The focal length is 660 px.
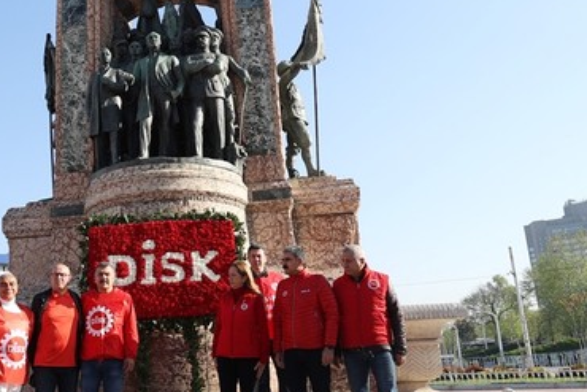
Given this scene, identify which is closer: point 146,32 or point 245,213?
point 245,213

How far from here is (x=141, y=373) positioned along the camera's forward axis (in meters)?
6.62

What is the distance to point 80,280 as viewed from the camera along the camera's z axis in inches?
335

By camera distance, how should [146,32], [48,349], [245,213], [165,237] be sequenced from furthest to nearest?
[146,32]
[245,213]
[165,237]
[48,349]

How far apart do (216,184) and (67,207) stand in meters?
3.00

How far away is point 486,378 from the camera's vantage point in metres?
36.4

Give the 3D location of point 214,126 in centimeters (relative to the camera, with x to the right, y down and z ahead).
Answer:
(-121, -106, 990)

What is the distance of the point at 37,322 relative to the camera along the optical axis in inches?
219

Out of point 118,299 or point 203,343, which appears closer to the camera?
point 118,299

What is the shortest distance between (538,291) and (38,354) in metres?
62.1

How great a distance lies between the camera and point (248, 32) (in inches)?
448

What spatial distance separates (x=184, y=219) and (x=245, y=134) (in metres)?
3.51

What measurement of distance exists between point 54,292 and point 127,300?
66 cm

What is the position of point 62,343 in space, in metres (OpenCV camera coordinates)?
(-2.03, 1.30, 5.54)

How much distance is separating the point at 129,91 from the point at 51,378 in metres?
5.48

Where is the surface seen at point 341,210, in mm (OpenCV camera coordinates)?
(673, 210, 10195)

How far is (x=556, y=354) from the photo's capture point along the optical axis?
5734 centimetres

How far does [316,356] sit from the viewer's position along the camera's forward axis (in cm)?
574

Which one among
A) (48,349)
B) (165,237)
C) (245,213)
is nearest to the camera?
(48,349)

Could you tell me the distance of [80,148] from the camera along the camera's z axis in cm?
1076

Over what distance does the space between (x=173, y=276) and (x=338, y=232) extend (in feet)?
11.6

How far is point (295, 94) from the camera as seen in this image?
472 inches

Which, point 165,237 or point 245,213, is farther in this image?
point 245,213
